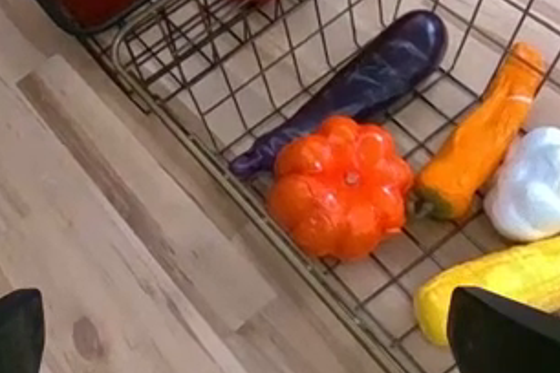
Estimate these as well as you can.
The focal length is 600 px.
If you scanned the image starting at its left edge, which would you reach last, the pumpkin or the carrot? The carrot.
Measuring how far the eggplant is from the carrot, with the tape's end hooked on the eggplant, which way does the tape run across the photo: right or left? Right.
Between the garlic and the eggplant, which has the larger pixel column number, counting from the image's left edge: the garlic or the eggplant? The garlic.
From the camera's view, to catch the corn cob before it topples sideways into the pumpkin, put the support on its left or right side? Left.
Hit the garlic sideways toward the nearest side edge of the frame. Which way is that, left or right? Right.
